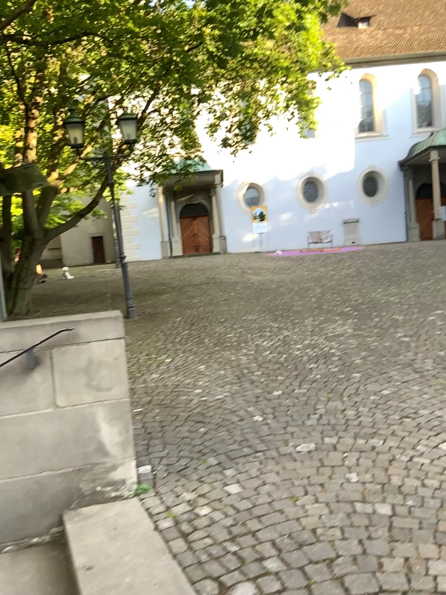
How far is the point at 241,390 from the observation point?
4.06 m

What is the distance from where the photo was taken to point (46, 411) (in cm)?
244

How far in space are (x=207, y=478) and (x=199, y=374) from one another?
2.09 metres

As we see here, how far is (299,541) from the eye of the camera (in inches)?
77.4

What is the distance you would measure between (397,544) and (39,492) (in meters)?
1.65

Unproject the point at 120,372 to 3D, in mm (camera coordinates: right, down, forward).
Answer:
(-517, 413, 2535)

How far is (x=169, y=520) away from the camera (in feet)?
7.22

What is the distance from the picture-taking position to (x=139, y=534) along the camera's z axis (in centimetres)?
211

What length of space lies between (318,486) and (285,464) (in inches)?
11.2

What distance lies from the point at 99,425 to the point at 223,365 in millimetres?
2494

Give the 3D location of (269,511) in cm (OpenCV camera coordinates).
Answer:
(21, 98, 221)

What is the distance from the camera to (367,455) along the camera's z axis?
8.78 feet

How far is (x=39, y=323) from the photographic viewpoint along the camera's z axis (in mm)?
2486

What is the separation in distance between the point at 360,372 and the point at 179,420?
1.70m

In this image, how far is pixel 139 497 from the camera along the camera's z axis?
8.02 feet

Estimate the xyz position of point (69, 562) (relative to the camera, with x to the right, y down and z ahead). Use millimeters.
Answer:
(-646, 1151, 2104)

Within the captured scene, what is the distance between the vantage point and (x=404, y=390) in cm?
367

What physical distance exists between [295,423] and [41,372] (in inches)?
65.3
